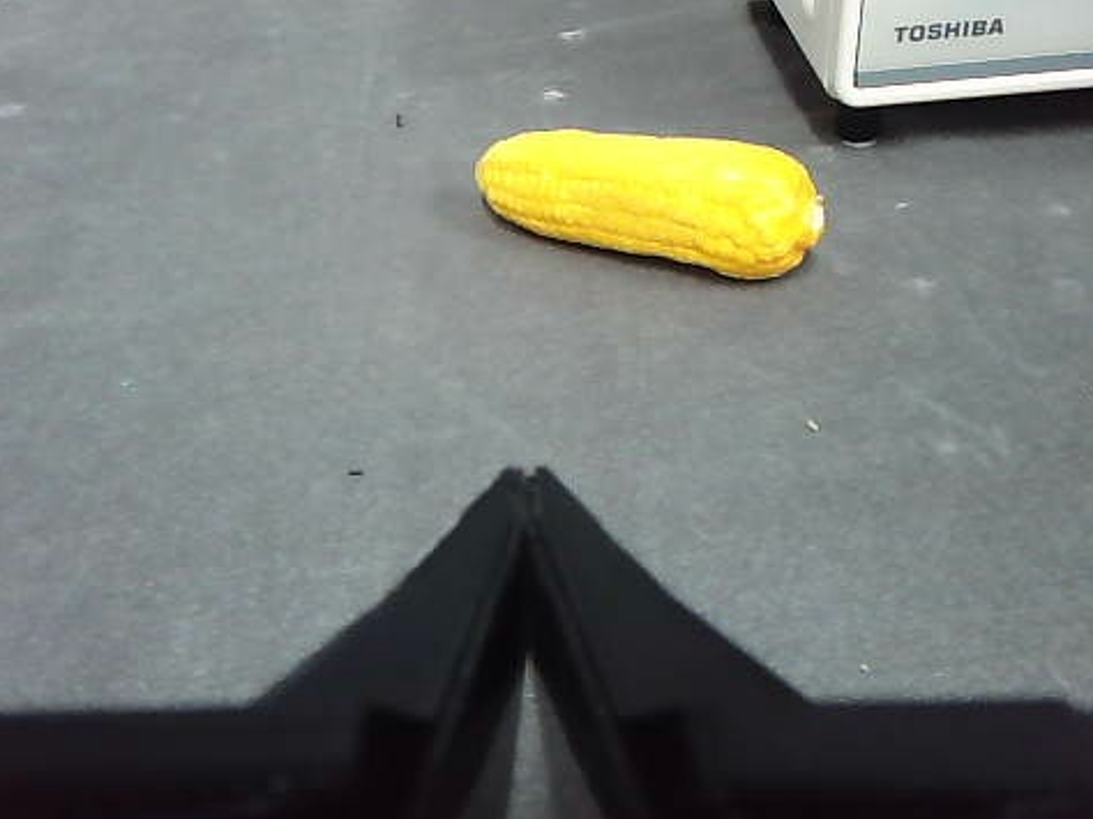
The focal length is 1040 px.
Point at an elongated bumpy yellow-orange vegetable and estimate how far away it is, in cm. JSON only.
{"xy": [734, 208], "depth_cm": 34.3}
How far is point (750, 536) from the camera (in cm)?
27.0
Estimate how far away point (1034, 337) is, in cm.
32.6
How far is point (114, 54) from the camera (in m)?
0.605
